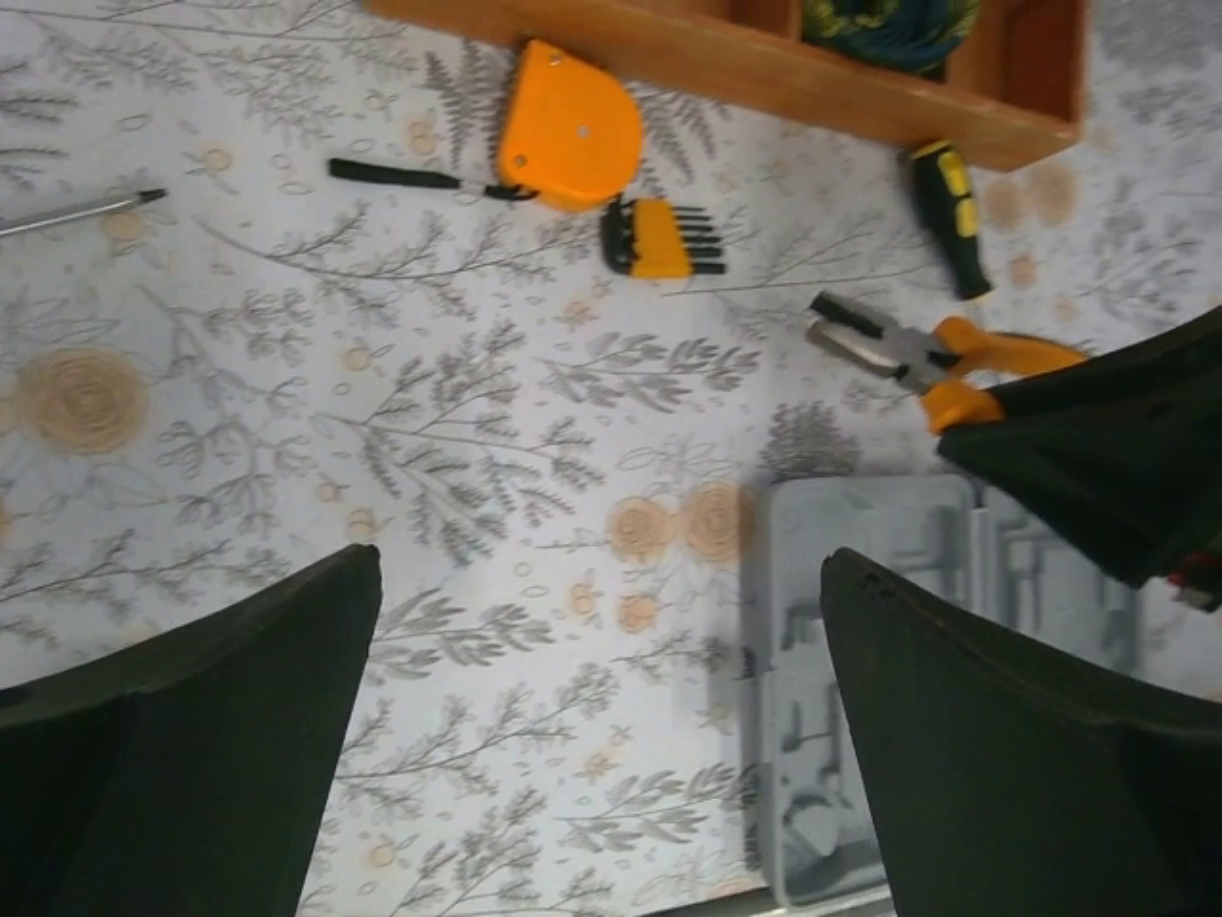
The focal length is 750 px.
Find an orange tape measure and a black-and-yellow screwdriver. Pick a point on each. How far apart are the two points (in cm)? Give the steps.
Orange tape measure: pixel (568, 130), depth ≈ 30.5 cm
Black-and-yellow screwdriver: pixel (948, 211), depth ≈ 37.6 cm
Offset in the image plane ≈ 18.9 cm
Depth offset = 37.6 − 30.5 = 7.1 cm
Straight-line distance = √(offset in the image plane² + depth offset²) = √(18.9² + 7.1²) = 20.2 cm
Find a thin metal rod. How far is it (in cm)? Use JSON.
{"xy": [79, 211], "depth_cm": 26.0}
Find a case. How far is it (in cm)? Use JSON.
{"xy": [806, 688], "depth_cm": 35.8}
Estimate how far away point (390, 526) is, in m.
0.30
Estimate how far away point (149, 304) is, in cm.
27.1
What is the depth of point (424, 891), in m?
0.30
